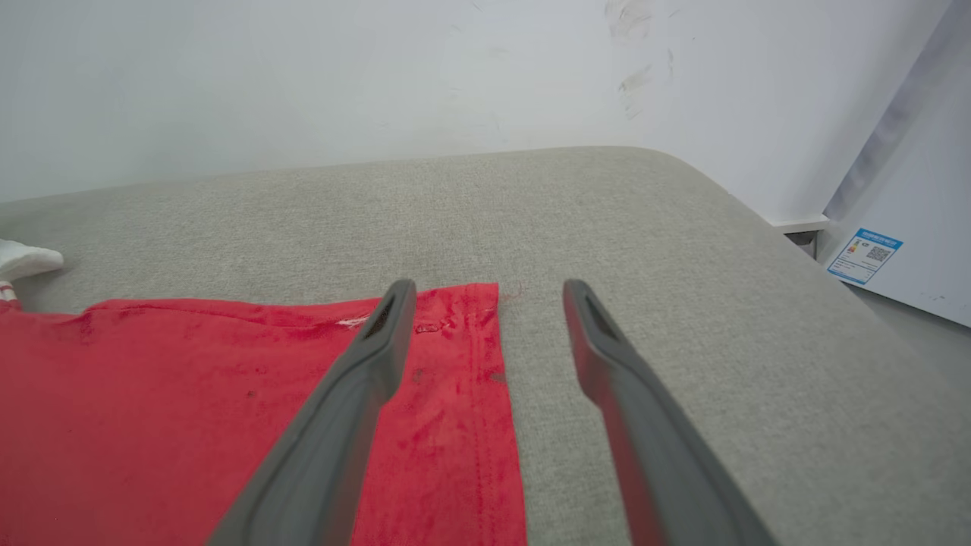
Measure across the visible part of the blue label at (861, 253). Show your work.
True size: about 7.5 cm
Edge pixels: (848, 242), (879, 268)
Size in pixels = sqrt((879 - 848)^2 + (268 - 242)^2) = 40 px
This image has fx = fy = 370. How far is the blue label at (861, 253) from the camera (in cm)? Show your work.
Depth = focal length * true size / size in pixels = 370 * 7.5 / 40 = 69.4 cm
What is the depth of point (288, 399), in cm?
16.8
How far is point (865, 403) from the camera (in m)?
0.178
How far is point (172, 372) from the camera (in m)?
0.179
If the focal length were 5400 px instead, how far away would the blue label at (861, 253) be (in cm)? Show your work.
Depth = focal length * true size / size in pixels = 5400 * 7.5 / 40 = 1012.5 cm
